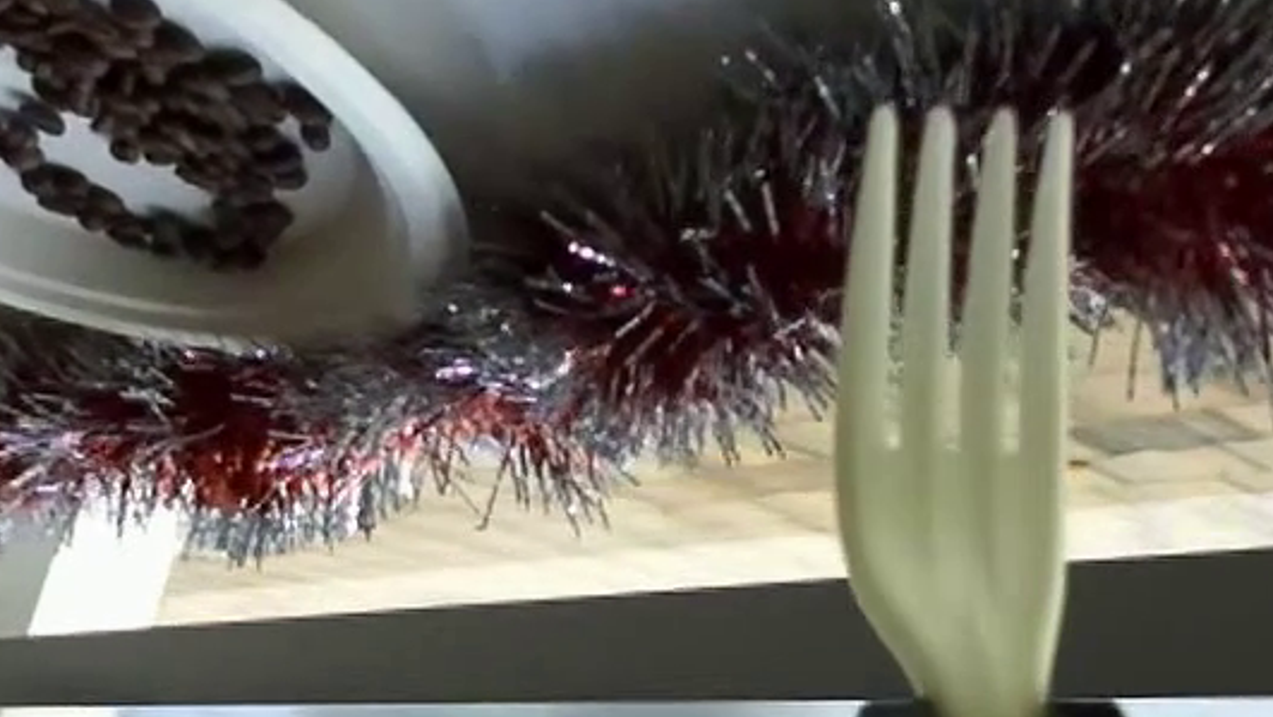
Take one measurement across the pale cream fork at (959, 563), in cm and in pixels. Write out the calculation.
True size ≈ 2.1 cm
Opposite edges: (847, 563), (1065, 563)
Size in the image = 1065 − 847 = 218 px
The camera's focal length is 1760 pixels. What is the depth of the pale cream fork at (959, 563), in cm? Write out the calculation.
Distance = focal length × true size / size in the image = 1760 × 2.1 / 218 = 17.0 cm
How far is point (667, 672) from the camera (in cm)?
63.6
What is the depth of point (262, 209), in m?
0.449
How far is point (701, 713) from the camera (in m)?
0.637
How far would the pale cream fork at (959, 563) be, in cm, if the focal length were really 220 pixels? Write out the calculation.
Distance = focal length × true size / size in the image = 220 × 2.1 / 218 = 2.1 cm
